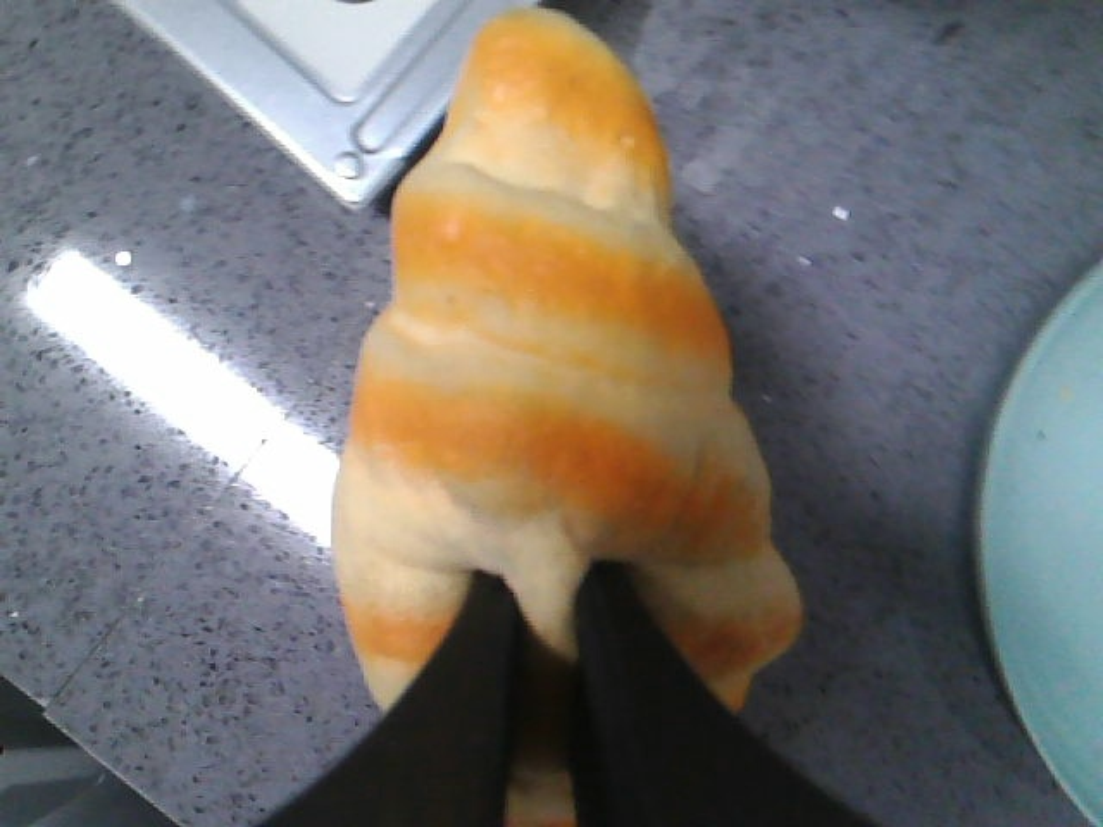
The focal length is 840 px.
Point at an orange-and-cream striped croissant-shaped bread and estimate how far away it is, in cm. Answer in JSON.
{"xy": [545, 426], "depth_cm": 10.8}
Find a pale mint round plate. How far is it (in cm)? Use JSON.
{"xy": [1043, 474], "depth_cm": 26.4}
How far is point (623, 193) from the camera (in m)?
0.128
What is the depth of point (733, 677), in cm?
12.9
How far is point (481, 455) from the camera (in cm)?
10.7
